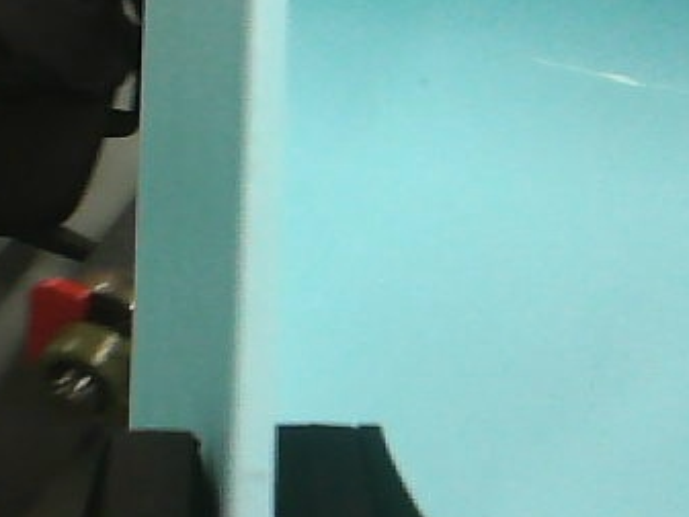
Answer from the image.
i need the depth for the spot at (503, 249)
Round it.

The spot at (503, 249) sits about 24 cm away.

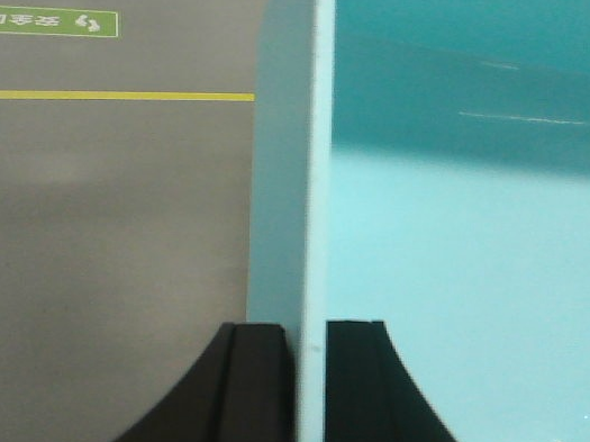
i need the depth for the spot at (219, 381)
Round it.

The spot at (219, 381) sits about 9 cm away.

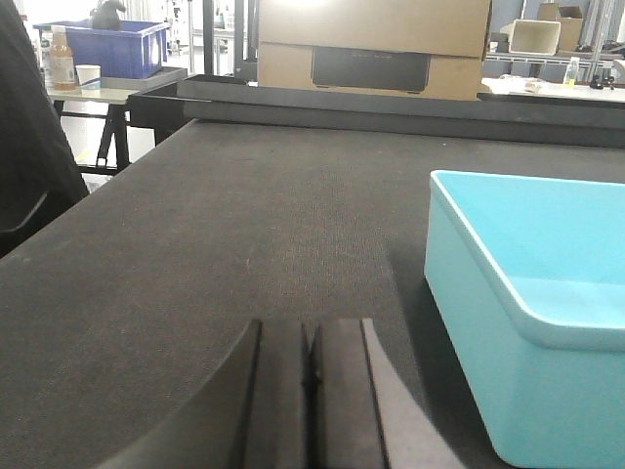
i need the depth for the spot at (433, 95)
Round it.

The spot at (433, 95) sits about 100 cm away.

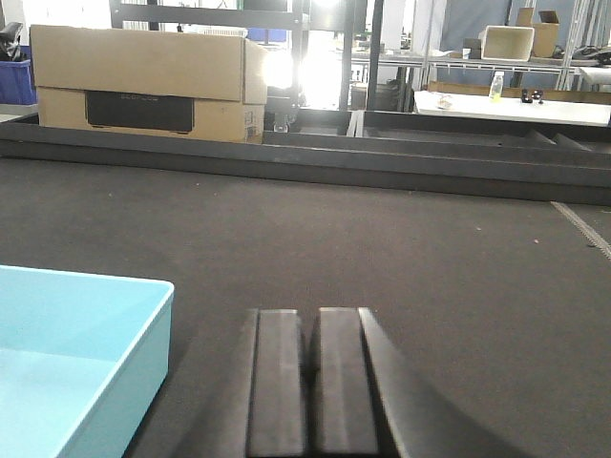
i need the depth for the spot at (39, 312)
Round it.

The spot at (39, 312) sits about 46 cm away.

